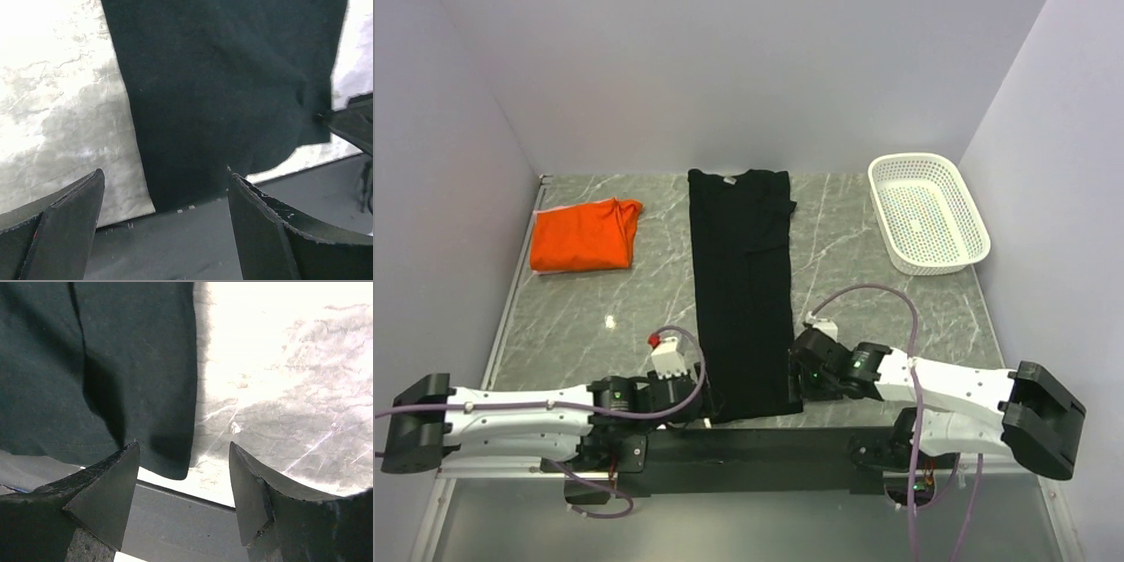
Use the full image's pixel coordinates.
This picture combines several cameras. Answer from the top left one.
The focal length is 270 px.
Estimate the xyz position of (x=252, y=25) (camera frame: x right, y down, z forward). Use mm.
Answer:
(49, -86, 203)

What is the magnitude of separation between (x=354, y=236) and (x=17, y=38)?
0.535 ft

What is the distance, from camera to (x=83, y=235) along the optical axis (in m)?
0.115

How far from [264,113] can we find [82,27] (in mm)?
150

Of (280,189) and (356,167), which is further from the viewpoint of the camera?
(356,167)

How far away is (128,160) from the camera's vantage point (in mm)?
178

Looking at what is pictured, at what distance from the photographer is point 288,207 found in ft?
0.317

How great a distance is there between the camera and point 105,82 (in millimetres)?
160

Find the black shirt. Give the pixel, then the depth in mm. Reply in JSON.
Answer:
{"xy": [231, 71], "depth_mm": 203}

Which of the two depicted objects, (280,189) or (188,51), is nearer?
(188,51)

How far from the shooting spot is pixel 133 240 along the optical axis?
191 millimetres

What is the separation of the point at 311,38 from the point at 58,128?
217 mm

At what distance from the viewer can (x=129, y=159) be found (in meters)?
0.178

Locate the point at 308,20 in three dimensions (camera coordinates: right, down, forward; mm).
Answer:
(102, -101, 229)

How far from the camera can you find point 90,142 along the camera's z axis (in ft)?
0.534

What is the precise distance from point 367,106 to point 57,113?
0.715 feet

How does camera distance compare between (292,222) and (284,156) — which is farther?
(284,156)

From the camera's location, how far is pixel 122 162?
0.176 m
